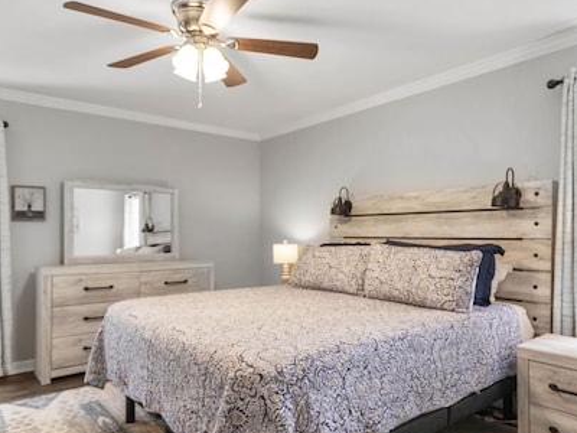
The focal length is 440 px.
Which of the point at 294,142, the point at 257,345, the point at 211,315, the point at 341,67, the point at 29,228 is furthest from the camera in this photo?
the point at 294,142

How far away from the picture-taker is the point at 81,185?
14.3ft

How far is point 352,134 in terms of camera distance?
170 inches

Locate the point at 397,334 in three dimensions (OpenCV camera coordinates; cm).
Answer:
(51, 54, 199)

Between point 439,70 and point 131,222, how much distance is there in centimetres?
328

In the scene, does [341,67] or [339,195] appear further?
[339,195]

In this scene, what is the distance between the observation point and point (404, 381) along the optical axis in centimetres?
195

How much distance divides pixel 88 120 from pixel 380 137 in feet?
9.21

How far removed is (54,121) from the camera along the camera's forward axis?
4298mm

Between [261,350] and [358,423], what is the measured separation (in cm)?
51

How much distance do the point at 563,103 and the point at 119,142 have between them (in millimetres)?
3940

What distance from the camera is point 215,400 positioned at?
166 cm

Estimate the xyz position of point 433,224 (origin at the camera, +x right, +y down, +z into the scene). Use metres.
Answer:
(1.14, 0.06, 3.37)

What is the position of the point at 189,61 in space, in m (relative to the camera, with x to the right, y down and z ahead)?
(-0.51, -0.81, 2.41)

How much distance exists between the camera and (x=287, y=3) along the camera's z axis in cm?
240

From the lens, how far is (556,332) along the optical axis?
254 centimetres

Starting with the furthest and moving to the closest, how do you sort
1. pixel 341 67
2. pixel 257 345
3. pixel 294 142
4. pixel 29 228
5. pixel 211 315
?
pixel 294 142, pixel 29 228, pixel 341 67, pixel 211 315, pixel 257 345

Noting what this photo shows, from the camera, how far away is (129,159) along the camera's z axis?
4695 mm

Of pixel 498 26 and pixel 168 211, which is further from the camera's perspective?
pixel 168 211

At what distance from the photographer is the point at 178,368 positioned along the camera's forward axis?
1.95 m

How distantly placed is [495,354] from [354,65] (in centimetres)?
221

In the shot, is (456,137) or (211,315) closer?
(211,315)

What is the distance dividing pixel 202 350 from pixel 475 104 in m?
2.66
